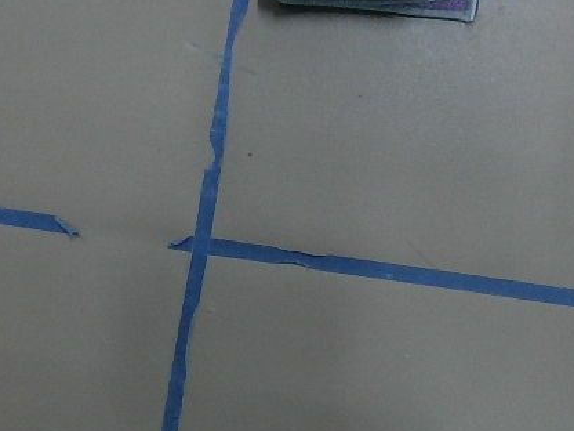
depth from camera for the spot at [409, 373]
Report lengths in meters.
0.365 m
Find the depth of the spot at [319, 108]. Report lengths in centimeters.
38.5 cm
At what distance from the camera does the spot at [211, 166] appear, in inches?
15.4 in
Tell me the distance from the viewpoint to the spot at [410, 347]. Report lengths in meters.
0.366 m
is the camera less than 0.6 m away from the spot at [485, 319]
yes
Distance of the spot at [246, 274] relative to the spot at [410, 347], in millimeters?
106 mm
